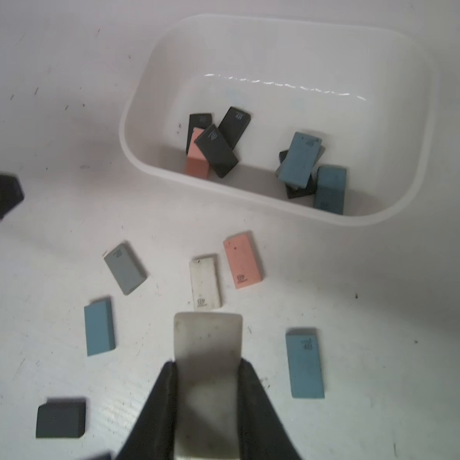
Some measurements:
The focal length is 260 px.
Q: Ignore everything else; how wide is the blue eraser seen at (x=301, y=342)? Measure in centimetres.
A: 2.5 centimetres
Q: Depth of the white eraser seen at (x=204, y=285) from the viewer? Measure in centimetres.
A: 24.2 centimetres
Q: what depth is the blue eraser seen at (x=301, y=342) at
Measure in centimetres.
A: 21.5 centimetres
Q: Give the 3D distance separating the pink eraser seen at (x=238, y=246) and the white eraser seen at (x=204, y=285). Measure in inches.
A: 1.8 inches
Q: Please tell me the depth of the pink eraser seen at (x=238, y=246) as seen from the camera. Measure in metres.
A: 0.245 metres
